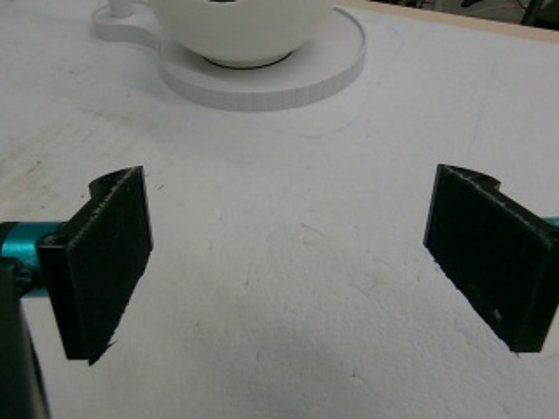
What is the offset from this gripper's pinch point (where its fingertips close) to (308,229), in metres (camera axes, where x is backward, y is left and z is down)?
(-0.071, -0.011, 0.003)

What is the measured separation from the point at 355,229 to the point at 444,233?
81mm

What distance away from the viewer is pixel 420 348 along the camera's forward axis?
0.475 feet

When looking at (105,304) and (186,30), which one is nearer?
(105,304)

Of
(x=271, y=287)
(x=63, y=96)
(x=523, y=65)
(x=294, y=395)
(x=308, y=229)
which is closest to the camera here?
(x=294, y=395)

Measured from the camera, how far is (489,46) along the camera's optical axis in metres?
0.319

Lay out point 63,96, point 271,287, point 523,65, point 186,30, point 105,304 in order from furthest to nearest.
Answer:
point 523,65
point 63,96
point 186,30
point 271,287
point 105,304

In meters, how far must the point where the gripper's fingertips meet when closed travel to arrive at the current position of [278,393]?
0.063

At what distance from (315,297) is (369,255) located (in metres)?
0.033

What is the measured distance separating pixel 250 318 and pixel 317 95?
168 mm

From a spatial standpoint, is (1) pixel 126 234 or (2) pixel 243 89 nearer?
(1) pixel 126 234

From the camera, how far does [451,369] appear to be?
0.140m

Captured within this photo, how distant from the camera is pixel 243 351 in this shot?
0.474 feet

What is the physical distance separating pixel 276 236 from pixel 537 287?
11.7 centimetres

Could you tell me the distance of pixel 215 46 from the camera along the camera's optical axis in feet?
0.787

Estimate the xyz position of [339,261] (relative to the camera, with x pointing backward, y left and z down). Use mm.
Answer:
(-171, -27, 23)

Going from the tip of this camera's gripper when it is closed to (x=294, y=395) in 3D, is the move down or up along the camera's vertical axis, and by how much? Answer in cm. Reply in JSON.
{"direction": "down", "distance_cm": 5.9}

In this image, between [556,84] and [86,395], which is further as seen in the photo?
[556,84]

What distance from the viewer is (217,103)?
25.4cm

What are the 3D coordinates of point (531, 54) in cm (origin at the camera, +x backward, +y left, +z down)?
(-30.7, -19.7, -12.1)

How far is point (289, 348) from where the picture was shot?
0.475 ft

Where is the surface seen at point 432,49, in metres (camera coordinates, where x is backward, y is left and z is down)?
(-0.315, -0.124, -0.130)

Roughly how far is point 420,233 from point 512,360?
63 mm

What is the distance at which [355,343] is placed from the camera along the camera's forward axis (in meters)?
0.146

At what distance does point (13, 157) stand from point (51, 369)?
0.149 metres

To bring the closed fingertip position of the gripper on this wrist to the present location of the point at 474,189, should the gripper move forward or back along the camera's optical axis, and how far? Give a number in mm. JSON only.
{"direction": "back", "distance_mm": 20}

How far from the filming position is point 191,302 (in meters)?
0.159
